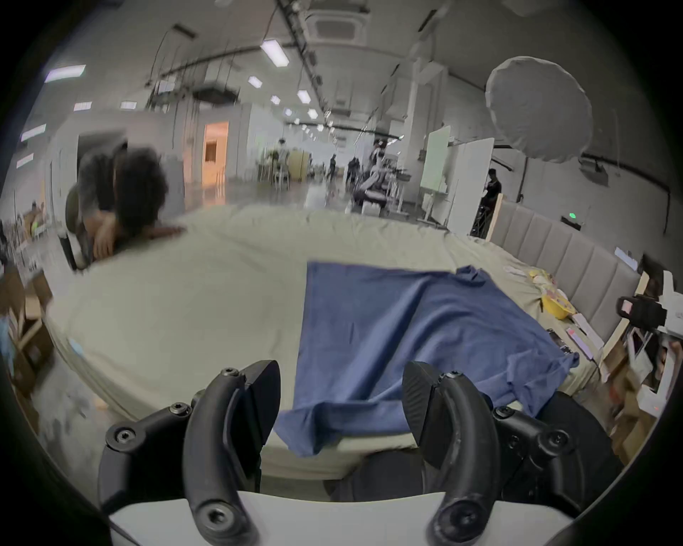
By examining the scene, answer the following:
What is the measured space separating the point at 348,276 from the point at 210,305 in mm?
312

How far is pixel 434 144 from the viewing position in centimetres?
362.3

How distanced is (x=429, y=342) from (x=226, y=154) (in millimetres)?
7722

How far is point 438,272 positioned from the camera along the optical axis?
551 mm

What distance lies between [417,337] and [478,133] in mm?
8063

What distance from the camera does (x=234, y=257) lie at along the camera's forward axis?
49.6 cm

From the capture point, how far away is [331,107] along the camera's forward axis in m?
5.701

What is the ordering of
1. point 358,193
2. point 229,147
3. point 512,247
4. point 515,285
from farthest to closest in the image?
point 229,147, point 358,193, point 512,247, point 515,285

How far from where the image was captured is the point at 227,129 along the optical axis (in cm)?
496.4

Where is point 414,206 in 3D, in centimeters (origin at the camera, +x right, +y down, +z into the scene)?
(197.9, -184.4, 514.1)

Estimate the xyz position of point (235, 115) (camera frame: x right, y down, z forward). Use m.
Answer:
(-3.548, -5.289, 4.782)

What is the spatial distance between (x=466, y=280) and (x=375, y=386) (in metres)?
0.459

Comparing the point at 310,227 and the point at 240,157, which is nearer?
the point at 310,227

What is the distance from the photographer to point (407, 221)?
3.728 m

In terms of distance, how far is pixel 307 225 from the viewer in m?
0.816

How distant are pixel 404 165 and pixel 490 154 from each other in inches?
139.47

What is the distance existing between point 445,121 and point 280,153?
5.397 m

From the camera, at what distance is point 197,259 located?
0.455m

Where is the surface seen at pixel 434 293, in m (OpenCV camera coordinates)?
(0.234, 0.048, 0.475)

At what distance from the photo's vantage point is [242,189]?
4765 mm

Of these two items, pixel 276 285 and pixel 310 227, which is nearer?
pixel 276 285

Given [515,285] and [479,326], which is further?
[515,285]

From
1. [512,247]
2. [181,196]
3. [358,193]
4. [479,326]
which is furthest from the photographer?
[358,193]
